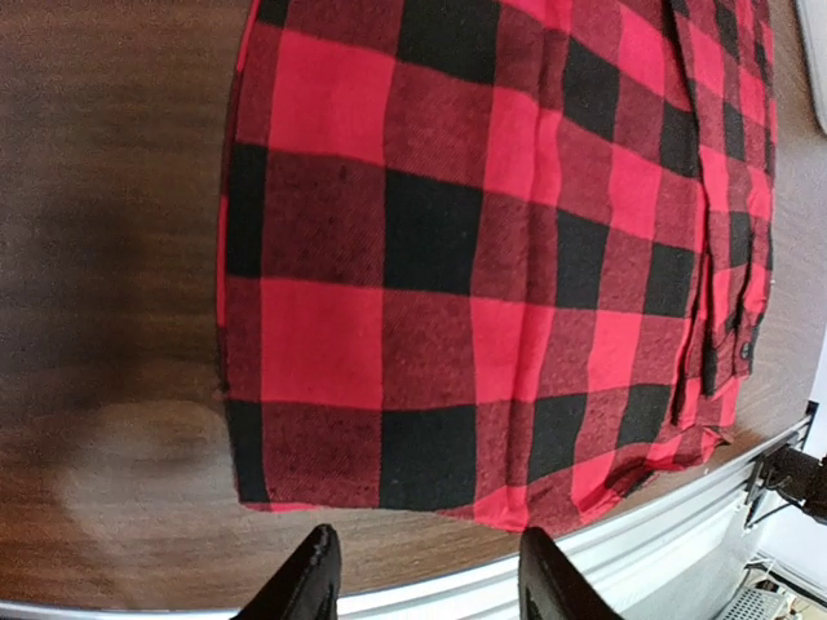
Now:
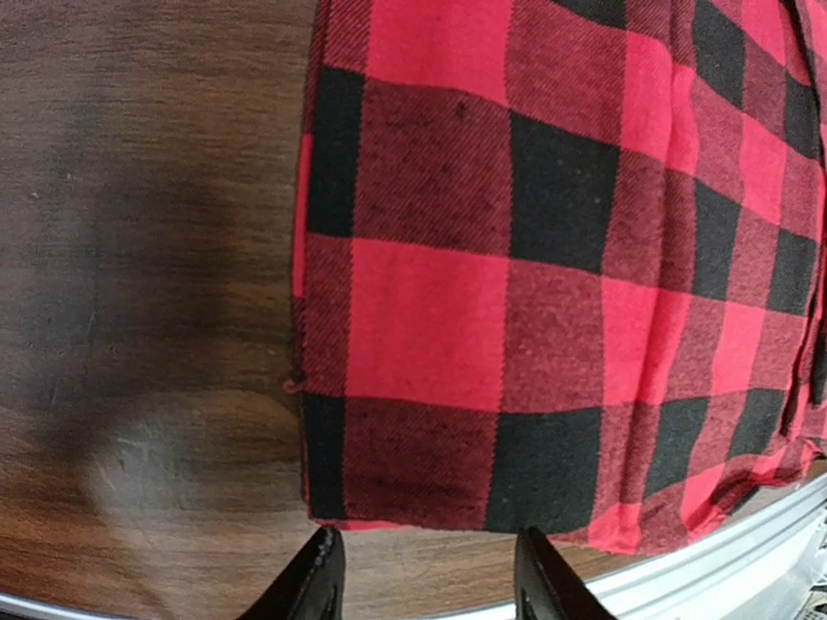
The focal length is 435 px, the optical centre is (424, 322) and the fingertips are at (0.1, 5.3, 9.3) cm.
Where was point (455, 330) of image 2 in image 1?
[343, 346]
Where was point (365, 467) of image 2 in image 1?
[280, 458]
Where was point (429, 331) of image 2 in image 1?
[323, 348]
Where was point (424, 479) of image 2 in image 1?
[327, 466]
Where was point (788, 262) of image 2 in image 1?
[665, 271]
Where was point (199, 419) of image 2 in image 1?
[147, 424]
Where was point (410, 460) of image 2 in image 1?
[315, 451]
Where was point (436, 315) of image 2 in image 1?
[327, 336]
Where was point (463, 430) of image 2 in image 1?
[355, 425]
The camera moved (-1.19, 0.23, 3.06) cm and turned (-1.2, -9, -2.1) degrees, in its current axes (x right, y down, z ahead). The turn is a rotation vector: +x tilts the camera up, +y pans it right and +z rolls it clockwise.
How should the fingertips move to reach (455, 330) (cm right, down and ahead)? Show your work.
In image 1: (343, 346)
Lens distortion: small
With the camera's turn undone = (343, 346) rotated by (1.2, 9, 2.1) degrees = (412, 335)
Shift in x = 412 − 455 = -43 px
Pixels from centre = 412 − 424 = -12 px
Depth = (focal length × move right − pixels from centre × move ahead) ÷ shift = (435 × (-1.19) − (-12) × 3.06) ÷ (-43) = (-517.65 − (-36.72)) ÷ (-43) = -480.93 ÷ (-43) = 11.2 cm
Right of the camera = (x − centre x) × depth ÷ focal length = (455 − 424) × 11.2 ÷ 435 = 0.8 cm
Down from the camera = (y − centre y) × depth ÷ focal length = (330 − 322) × 11.2 ÷ 435 = 0.2 cm
Offset = (right, down, depth) − fingertips = (0.8, 0.2, 11.2) − (0.1, 5.3, 9.3) = (0.7, -5.1, 1.9) cm
Would the fingertips close on that exact spot? no
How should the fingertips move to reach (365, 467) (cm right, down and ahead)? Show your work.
In image 1: (280, 458)
Lens distortion: too large to triangulate
Depth ≈ 10.8 cm
Right of the camera = (x − centre x) × depth ÷ focal length = (365 − 424) × 10.8 ÷ 435 = -1.5 cm
Down from the camera = (y − centre y) × depth ÷ focal length = (467 − 322) × 10.8 ÷ 435 = 3.6 cm
Offset = (right, down, depth) − fingertips = (-1.5, 3.6, 10.8) − (0.1, 5.3, 9.3) = (-1.6, -1.7, 1.5) cm
Would the fingertips close on that exact spot? no
